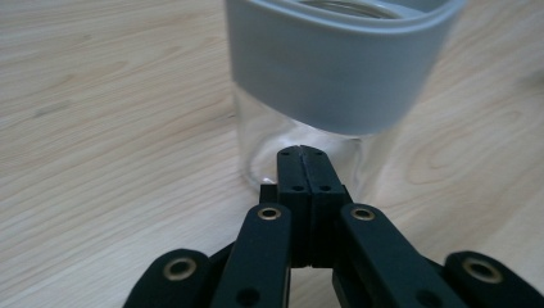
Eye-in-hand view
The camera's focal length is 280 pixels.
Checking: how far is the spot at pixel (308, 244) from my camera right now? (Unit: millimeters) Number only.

86

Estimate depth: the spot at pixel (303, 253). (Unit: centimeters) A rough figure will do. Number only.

9

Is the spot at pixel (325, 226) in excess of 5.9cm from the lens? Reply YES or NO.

YES.

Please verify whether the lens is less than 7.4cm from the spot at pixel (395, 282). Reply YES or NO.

YES.

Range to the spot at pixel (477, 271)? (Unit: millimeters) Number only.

56

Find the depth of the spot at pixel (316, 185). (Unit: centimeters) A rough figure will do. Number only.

9

